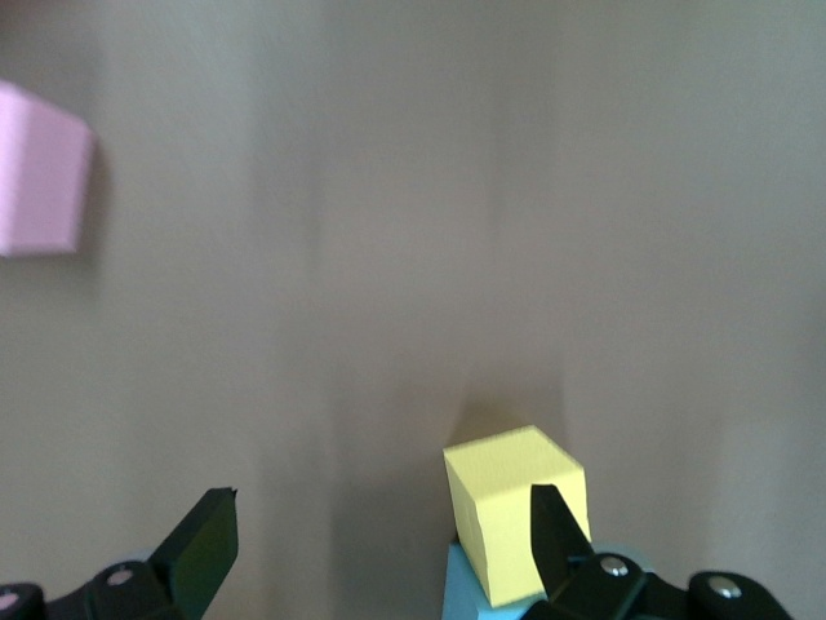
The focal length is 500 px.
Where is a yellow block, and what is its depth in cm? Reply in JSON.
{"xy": [494, 470], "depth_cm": 26.0}
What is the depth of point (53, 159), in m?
0.208
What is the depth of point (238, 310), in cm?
26.8
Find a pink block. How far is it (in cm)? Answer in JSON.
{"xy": [44, 141], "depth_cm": 19.9}
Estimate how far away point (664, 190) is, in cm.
30.7
